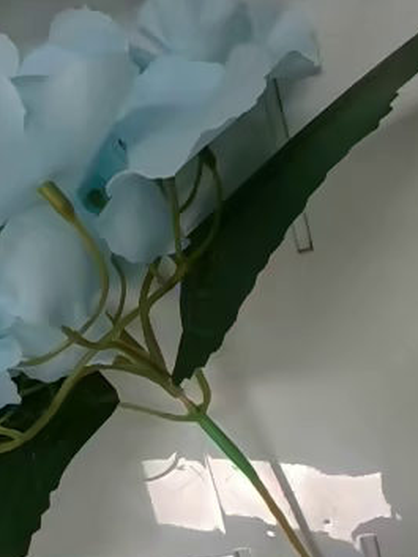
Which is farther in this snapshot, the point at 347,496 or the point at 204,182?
the point at 347,496

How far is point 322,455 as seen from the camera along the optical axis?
0.672 feet

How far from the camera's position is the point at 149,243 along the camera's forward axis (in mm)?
148

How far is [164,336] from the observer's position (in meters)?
0.205

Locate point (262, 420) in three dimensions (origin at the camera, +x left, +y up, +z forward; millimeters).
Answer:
(-18, -48, 207)

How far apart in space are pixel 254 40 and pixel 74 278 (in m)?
0.078

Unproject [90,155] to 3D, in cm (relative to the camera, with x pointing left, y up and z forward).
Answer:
(2.6, 2.7, 13.8)

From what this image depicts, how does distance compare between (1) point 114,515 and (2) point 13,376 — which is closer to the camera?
(2) point 13,376

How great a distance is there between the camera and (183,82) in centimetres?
15.4

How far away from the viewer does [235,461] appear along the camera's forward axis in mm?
211

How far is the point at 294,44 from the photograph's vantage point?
169 mm

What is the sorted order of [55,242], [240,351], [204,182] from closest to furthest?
[55,242] < [204,182] < [240,351]

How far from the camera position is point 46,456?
0.588 ft

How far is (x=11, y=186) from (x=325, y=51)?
0.326 ft

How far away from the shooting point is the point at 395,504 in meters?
0.203

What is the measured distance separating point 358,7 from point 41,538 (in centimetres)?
21.6

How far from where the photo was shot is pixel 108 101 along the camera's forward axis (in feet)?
0.441

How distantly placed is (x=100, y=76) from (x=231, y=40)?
0.043m

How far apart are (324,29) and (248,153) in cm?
4.1

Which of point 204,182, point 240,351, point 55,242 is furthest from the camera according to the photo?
point 240,351

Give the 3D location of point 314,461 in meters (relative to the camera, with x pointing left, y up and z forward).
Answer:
(-0.036, -0.062, 0.206)

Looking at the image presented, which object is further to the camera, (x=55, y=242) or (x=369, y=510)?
(x=369, y=510)

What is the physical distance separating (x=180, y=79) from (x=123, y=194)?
0.036 m
